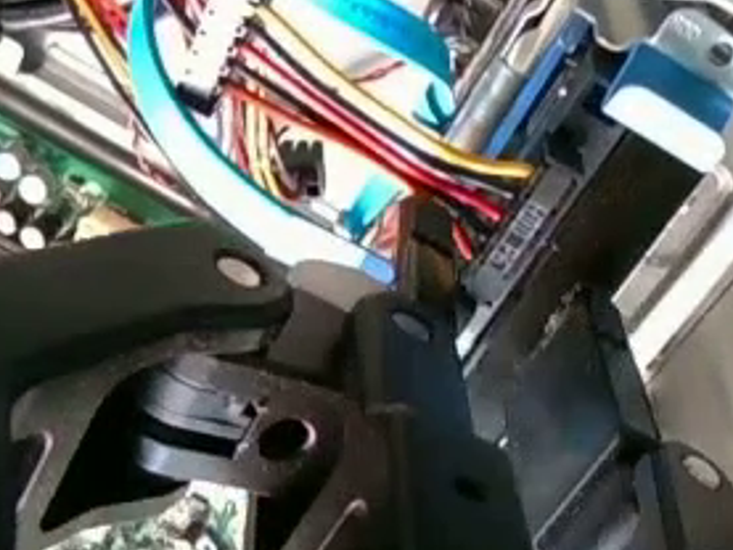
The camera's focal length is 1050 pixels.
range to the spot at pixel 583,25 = 5.8 inches
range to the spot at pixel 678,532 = 4.1 inches
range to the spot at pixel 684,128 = 5.3 inches
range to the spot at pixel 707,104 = 5.3 inches
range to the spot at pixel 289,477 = 4.4 inches
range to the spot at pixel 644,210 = 5.9 inches
